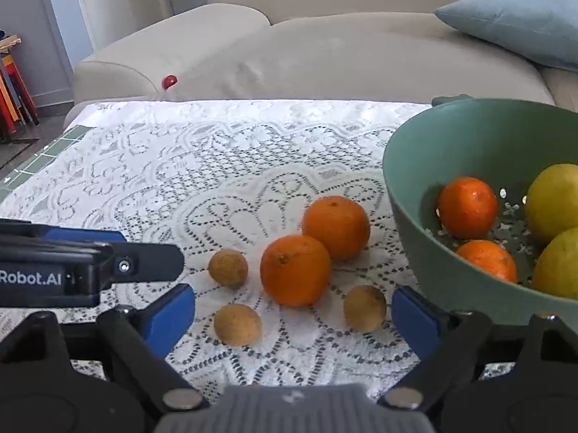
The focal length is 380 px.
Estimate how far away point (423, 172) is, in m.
0.253
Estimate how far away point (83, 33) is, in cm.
194.6
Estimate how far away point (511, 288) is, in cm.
12.2
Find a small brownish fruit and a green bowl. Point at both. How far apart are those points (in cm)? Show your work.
Small brownish fruit: at (237, 323), depth ≈ 20.6 cm
Green bowl: at (501, 143), depth ≈ 26.0 cm
Offset across the image ≈ 22.6 cm
Depth offset = 26.0 - 20.6 = 5.4 cm
Total distance = sqrt(offset across the image^2 + depth offset^2) = sqrt(22.6^2 + 5.4^2) = 23.2 cm
